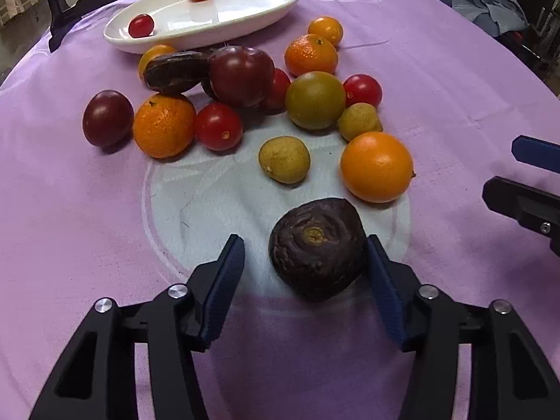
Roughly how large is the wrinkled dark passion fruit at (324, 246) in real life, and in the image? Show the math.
Actual size ≈ 4.2 cm
Opposite edges: (274, 270), (363, 229)
Size in the image = √((363 − 274)² + (270 − 229)²) = 98 px
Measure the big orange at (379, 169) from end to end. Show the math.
Actual size ≈ 3.8 cm
Opposite edges: (343, 151), (409, 184)
Size in the image = √((409 − 343)² + (184 − 151)²) = 74 px
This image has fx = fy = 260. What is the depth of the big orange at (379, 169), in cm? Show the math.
Distance = focal length × actual size / size in the image = 260 × 3.8 / 74 = 13.4 cm
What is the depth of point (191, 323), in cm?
6.4
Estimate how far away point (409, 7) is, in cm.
34.1
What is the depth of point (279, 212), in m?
0.137
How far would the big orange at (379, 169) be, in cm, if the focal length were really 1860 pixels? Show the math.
Distance = focal length × actual size / size in the image = 1860 × 3.8 / 74 = 95.5 cm
